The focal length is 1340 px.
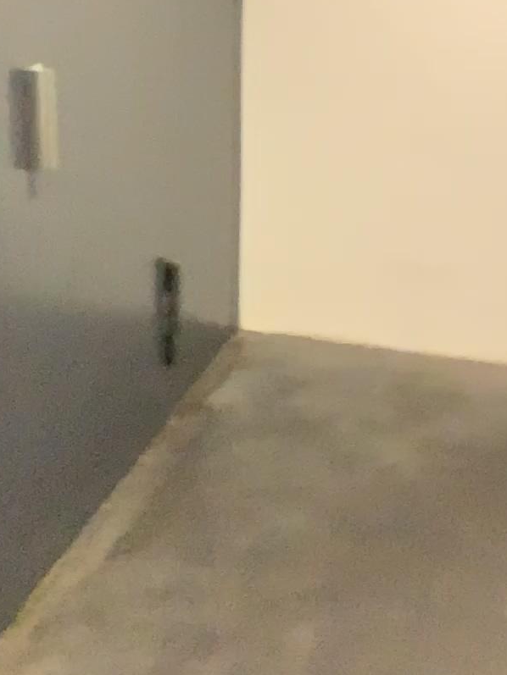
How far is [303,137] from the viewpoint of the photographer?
3875 millimetres

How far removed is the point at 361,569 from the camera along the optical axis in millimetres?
2957

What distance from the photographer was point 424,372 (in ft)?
12.8

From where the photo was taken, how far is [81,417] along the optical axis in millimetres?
2987

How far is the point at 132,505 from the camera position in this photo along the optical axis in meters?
3.15

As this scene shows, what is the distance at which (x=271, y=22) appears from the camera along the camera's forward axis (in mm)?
3741

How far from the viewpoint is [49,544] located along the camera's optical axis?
289 centimetres

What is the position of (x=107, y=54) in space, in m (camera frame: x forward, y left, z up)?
(2.87, 0.32, 0.61)

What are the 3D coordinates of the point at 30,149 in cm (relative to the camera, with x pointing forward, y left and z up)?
(252, 42, 35)

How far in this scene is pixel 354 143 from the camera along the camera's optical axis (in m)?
3.86

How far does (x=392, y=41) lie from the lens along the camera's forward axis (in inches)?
146

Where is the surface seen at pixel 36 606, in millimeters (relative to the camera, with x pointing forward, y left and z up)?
(2772, 439, -541)
